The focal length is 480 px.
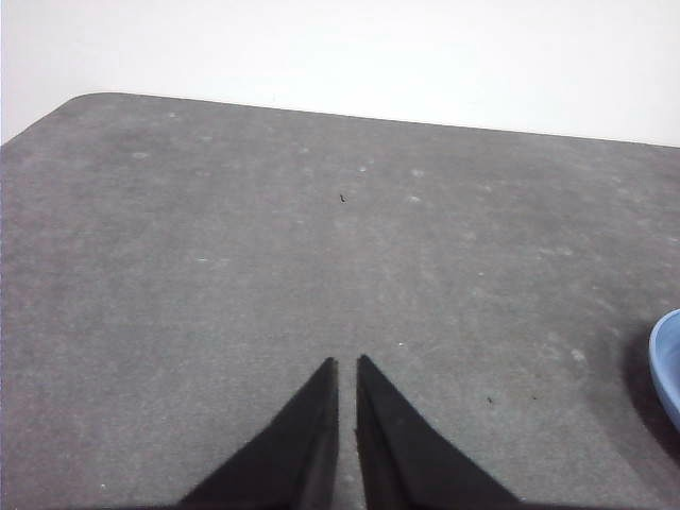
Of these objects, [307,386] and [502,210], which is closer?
[307,386]

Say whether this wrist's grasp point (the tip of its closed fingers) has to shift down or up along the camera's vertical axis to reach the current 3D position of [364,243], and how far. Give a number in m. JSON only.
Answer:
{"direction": "up", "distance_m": 0.040}

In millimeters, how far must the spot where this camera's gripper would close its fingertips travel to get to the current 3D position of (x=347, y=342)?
187

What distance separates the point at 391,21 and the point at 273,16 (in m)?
0.157

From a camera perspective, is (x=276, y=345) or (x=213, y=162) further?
(x=213, y=162)

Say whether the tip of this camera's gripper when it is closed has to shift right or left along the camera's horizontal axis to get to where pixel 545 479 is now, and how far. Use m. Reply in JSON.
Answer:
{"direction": "right", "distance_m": 0.097}

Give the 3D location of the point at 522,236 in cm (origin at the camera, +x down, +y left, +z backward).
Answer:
(-1.8, -16.5, -46.0)

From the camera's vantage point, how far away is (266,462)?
0.251ft

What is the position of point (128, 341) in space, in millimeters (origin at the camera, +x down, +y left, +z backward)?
(51, 130, -287)

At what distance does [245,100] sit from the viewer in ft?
2.295

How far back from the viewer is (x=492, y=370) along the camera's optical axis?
0.990 ft

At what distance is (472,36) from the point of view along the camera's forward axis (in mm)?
668

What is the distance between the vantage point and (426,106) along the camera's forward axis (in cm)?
72.6

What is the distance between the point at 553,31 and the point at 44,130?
658mm

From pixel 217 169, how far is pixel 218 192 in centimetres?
5.5

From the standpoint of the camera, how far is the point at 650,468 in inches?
10.00

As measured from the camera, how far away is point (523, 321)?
0.347 metres

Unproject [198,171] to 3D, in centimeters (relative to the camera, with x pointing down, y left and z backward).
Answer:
(-8.6, 15.3, -49.5)

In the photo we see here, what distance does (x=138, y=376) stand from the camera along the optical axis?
0.266 meters

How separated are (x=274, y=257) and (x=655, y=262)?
0.347 meters

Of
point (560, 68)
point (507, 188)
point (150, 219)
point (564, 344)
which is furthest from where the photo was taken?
point (560, 68)

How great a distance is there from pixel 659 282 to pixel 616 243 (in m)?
0.063

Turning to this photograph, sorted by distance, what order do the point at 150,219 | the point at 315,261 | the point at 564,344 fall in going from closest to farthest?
the point at 564,344 < the point at 315,261 < the point at 150,219

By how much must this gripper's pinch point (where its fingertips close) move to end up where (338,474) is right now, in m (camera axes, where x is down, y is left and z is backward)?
(0.075, 0.006, -0.108)

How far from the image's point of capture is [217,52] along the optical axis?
0.658 meters

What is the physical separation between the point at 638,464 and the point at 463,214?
279 mm
